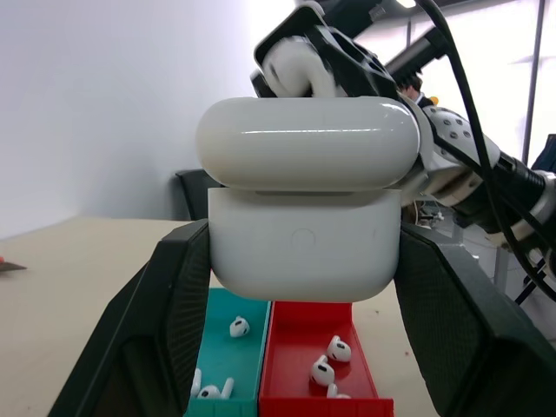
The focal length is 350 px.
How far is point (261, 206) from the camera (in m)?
0.087
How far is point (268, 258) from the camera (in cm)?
8.8
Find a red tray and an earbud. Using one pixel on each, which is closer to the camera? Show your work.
Red tray: at (284, 386), depth ≈ 28.0 cm
Earbud: at (339, 351), depth ≈ 31.0 cm
Depths: 28.0 < 31.0
Answer: red tray
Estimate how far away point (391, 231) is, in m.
0.086
